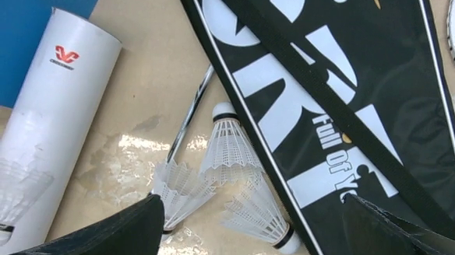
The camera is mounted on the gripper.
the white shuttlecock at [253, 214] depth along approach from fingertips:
5.5cm
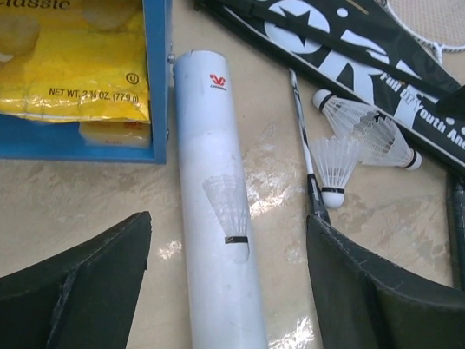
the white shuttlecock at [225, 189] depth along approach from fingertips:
11.5cm
